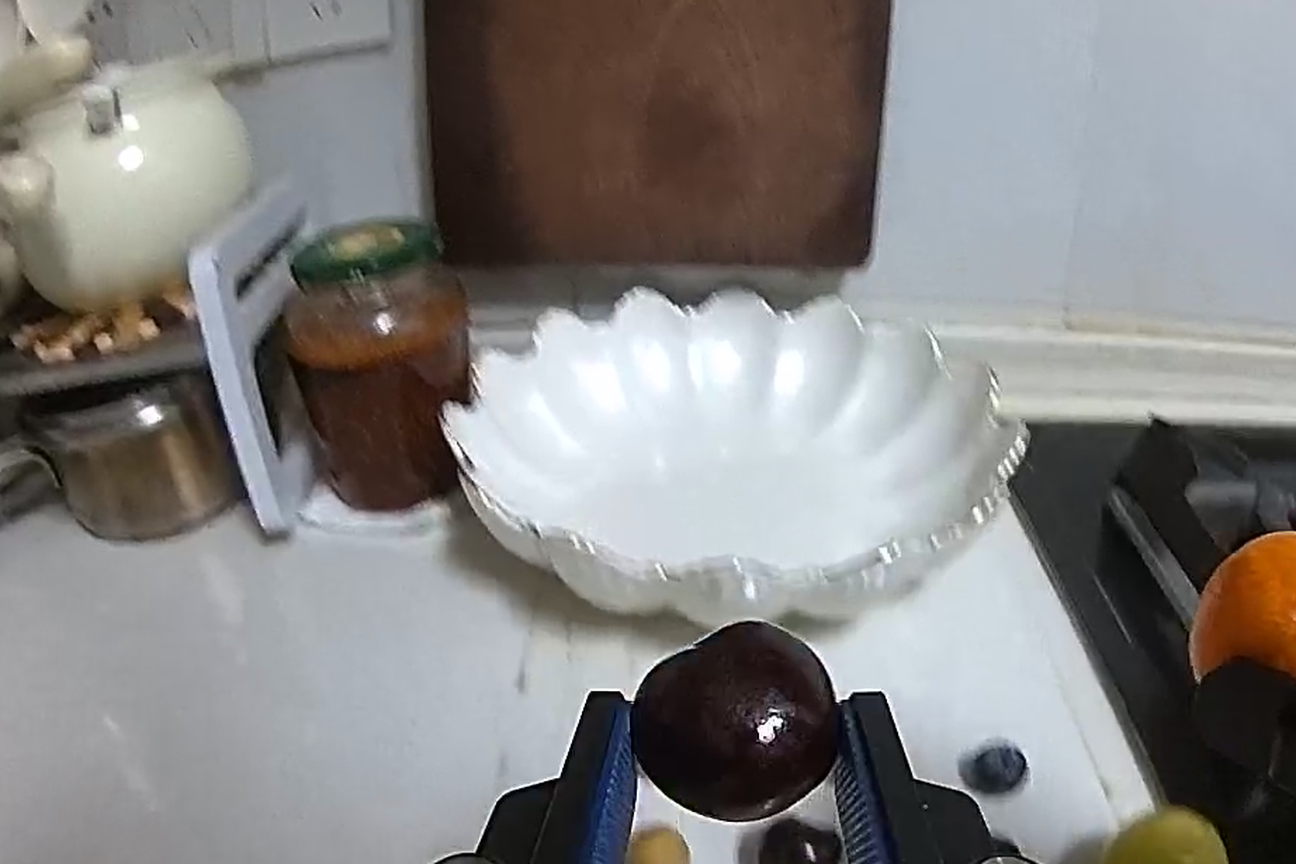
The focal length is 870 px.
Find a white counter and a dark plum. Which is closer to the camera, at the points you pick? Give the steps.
White counter: pixel (113, 738), depth ≈ 30.6 cm
Dark plum: pixel (738, 720), depth ≈ 11.2 cm
Depths: 11.2 < 30.6
Closer to the camera: dark plum
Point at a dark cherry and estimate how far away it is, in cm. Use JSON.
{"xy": [797, 857], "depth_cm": 26.7}
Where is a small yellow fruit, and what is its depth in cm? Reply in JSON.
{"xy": [661, 857], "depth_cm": 26.9}
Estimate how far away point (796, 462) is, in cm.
49.4
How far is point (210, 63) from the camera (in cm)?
36.7
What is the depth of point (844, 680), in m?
0.361
